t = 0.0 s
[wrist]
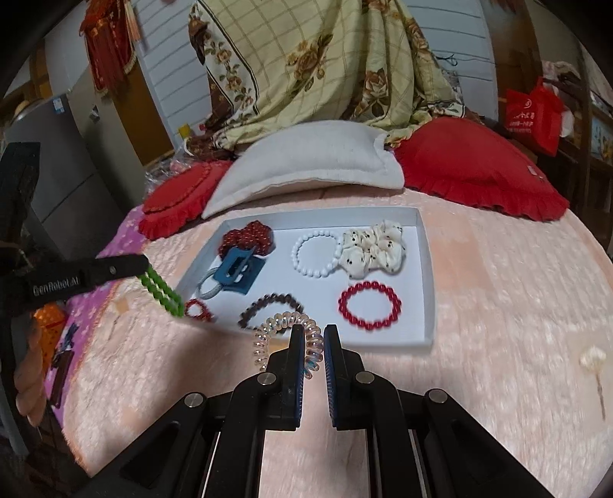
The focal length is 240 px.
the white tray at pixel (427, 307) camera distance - 21.7 cm.
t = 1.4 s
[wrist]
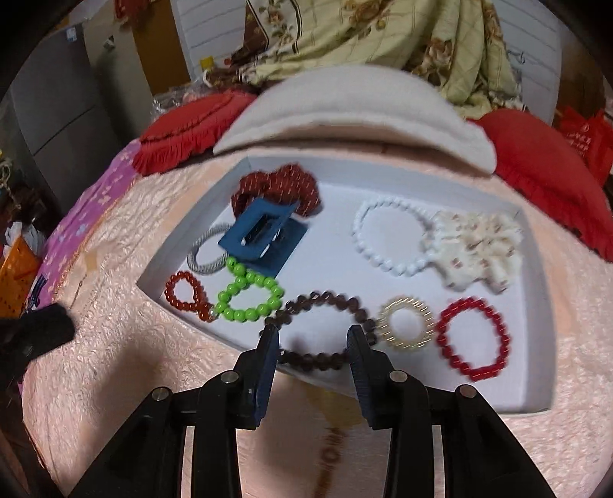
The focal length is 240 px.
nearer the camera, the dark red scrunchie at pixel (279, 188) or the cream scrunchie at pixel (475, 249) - The cream scrunchie.
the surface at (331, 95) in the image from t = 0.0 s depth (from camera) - 63.4 cm.
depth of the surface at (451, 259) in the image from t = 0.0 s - 26.1 cm.
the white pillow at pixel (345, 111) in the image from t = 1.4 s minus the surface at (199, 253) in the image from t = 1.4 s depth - 3.6 cm.
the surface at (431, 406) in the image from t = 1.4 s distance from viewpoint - 6.2 cm.
